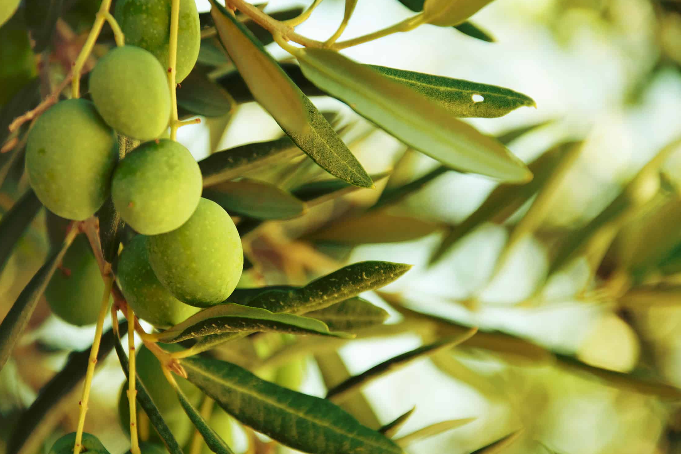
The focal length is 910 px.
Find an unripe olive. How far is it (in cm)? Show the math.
Pixel: (71, 158)
Edge pixels: (69, 100), (72, 218)
Size in pixels = √((72 − 69)² + (218 − 100)²) = 118 px
Real size ≈ 2.3 cm
Distance = focal length × real size ÷ size in pixels = 910 × 2.3 ÷ 118 = 17.7 cm
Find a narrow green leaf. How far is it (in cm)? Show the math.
Pixel: (411, 117)
Edge pixels: (295, 53), (527, 181)
Size in pixels = √((527 − 295)² + (181 − 53)²) = 265 px
Real size ≈ 5.1 cm
Distance = focal length × real size ÷ size in pixels = 910 × 5.1 ÷ 265 = 17.5 cm
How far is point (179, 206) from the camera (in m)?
0.18
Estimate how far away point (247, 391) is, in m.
0.22
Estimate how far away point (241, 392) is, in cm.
21.8
